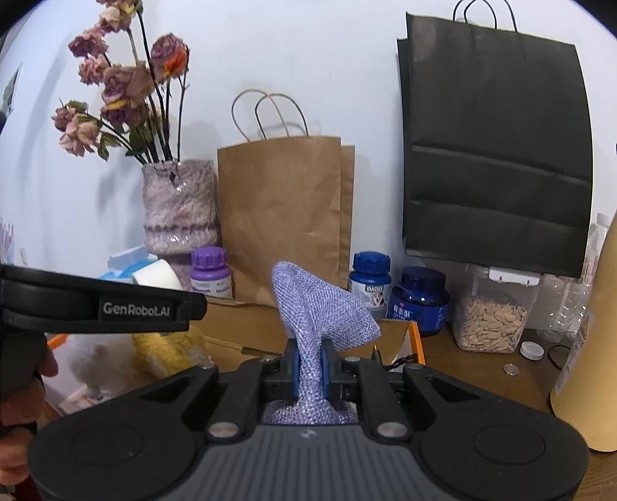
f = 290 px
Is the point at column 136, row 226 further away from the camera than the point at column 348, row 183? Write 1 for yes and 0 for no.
1

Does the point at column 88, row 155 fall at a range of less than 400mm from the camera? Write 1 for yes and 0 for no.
0

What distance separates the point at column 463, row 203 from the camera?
278mm

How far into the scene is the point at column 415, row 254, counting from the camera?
310mm

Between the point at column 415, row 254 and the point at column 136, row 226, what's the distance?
591mm

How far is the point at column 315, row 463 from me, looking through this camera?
46mm

